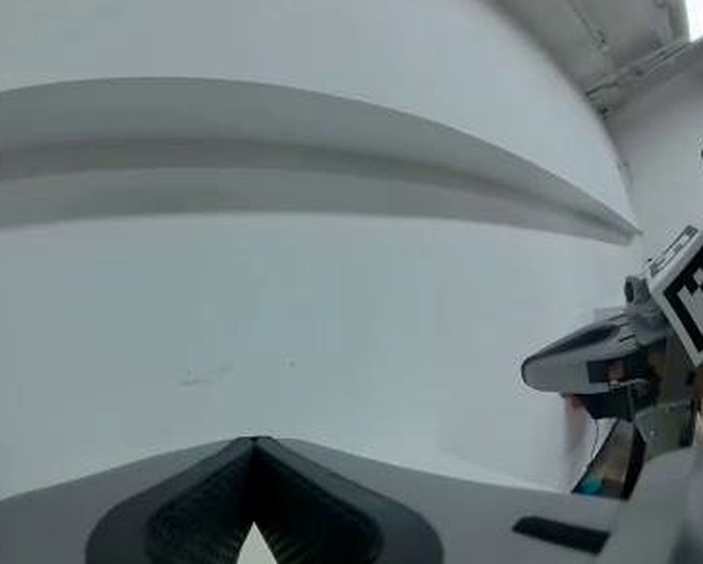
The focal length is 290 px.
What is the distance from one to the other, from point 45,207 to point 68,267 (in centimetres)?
11.7

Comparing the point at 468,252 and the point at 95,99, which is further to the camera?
the point at 468,252

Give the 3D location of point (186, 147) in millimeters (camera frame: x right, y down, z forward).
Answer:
(-286, -255, 447)

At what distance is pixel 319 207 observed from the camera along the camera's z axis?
58.9 centimetres

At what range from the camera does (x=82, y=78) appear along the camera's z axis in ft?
0.745

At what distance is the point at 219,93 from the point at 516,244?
105.0cm

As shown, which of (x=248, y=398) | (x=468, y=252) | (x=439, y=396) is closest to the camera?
(x=248, y=398)

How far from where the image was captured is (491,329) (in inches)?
34.35

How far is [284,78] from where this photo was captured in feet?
1.318

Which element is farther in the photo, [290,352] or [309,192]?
[309,192]

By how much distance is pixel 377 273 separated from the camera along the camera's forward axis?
2.118ft

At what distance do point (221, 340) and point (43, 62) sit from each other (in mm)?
510

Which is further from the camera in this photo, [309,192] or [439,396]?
[439,396]

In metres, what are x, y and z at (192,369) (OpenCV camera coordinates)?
(-0.244, 0.143, 0.400)

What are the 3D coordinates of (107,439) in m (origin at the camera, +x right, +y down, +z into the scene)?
(-0.350, 0.248, 0.301)

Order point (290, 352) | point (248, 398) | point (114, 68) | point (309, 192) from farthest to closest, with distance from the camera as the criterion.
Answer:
point (309, 192), point (290, 352), point (248, 398), point (114, 68)

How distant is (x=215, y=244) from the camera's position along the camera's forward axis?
45.4cm

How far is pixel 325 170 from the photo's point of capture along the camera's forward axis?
2.019ft

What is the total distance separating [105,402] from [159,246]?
0.269m

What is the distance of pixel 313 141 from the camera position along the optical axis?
22.96 inches

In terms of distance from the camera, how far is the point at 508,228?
1.040 m

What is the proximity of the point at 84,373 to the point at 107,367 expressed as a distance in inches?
1.52

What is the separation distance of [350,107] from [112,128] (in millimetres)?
415
